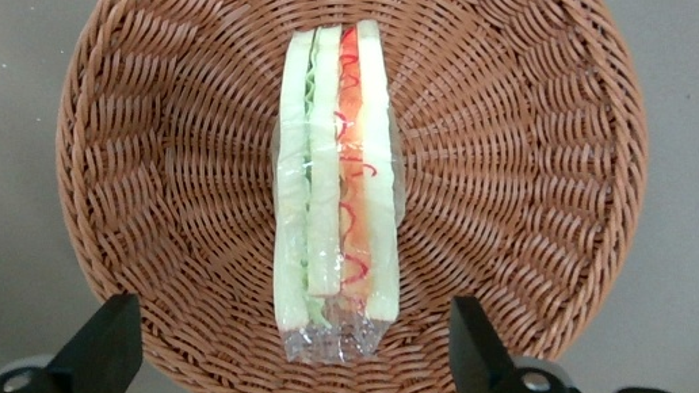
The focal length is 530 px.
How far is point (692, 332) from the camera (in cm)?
33.3
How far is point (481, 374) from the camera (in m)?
0.115
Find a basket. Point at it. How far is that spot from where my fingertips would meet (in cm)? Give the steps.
Where the fingertips would meet: at (299, 304), depth ≈ 16.3 cm
Basket: at (516, 98), depth ≈ 29.4 cm
Forward = object depth - fingertip depth = 29.4 - 16.3 = 13.1 cm
Right of the fingertips ≈ 11.2 cm
Down from the fingertips ≈ -7.4 cm
Distance = sqrt(forward^2 + right^2 + down^2) = sqrt(13.1^2 + 11.2^2 + (-7.4)^2) = 18.8 cm
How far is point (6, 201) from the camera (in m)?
0.326
